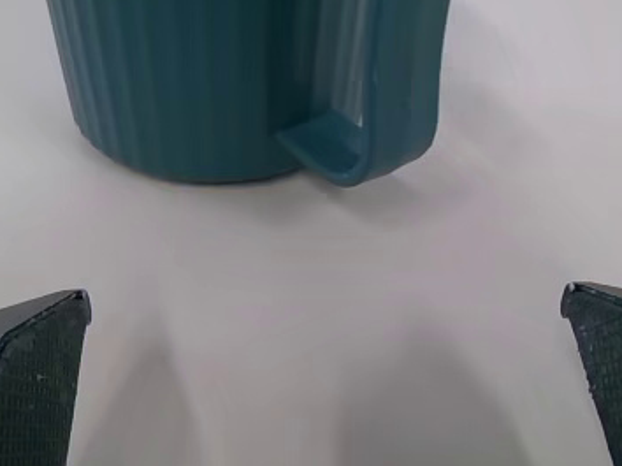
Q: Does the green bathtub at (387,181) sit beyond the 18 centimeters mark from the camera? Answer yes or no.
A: I can't tell, because I don't see any green bathtub.
Q: what depth is the point at (399,266) at
A: 14.3 centimeters.
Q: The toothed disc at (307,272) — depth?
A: I don't see any toothed disc in this image.
Q: distance from the point at (132,174) to the point at (88,80)?
A: 2.5 centimeters.
Q: Any dusty blue-grey ribbed mug in view? Answer yes or no.
A: Yes.
